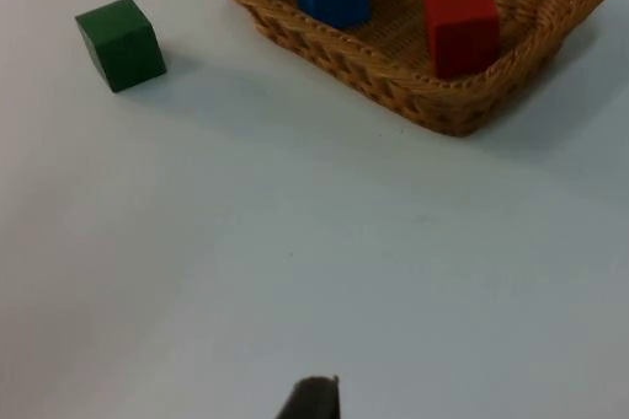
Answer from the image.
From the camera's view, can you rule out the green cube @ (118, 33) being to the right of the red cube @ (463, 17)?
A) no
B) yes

B

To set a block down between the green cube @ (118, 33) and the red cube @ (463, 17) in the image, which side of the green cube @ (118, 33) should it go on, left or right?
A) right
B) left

A

